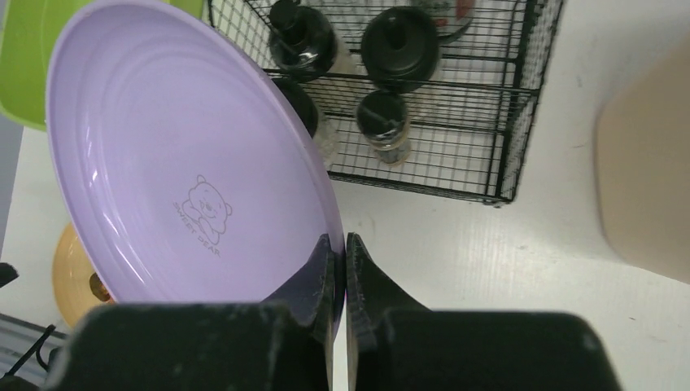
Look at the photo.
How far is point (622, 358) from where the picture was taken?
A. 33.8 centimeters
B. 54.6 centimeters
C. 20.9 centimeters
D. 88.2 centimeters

A. 33.8 centimeters

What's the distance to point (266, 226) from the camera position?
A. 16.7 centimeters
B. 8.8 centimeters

A. 16.7 centimeters

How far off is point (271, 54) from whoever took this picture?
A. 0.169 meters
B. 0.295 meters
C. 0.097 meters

B. 0.295 meters

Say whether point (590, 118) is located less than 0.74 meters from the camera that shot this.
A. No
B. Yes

B. Yes

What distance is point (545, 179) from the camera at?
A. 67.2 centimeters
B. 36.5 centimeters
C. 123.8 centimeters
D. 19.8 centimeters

B. 36.5 centimeters

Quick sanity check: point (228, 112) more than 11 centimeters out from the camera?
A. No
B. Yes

B. Yes

